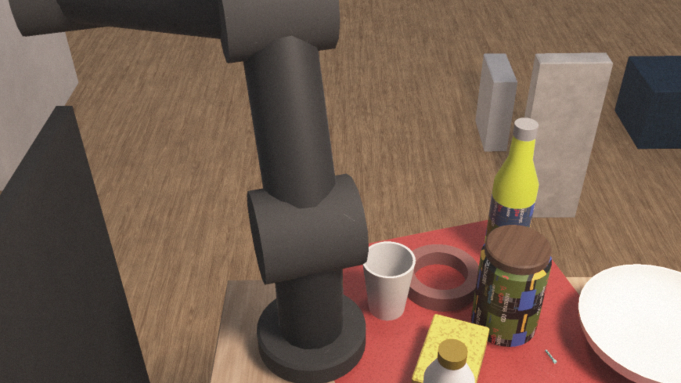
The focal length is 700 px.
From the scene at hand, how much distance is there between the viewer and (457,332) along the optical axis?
87.7 cm

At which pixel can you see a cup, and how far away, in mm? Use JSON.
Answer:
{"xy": [388, 289], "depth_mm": 897}

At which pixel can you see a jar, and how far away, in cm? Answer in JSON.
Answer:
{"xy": [511, 283], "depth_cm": 83.2}

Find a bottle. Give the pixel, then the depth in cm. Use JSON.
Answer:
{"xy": [516, 181], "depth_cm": 92.9}

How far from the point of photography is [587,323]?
0.90m

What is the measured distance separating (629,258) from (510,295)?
152.7 centimetres

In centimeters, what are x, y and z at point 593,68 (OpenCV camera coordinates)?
(72.8, -35.3, 201.7)

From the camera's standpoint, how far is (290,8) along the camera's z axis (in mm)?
695

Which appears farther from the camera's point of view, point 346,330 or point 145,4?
point 346,330

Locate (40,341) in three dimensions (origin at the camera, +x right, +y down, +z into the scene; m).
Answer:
(-0.322, 0.161, 0.751)

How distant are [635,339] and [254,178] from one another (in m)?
1.80

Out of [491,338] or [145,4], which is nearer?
[145,4]

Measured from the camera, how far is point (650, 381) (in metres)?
0.80

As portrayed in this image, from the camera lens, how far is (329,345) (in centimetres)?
86.6

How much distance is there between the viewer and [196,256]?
222.5cm

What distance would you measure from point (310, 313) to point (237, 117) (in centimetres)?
215.8

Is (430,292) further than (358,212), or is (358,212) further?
(430,292)

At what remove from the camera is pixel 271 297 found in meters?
0.98

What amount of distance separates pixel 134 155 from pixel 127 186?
20.1 centimetres

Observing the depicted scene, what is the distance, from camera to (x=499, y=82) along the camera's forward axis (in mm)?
2491
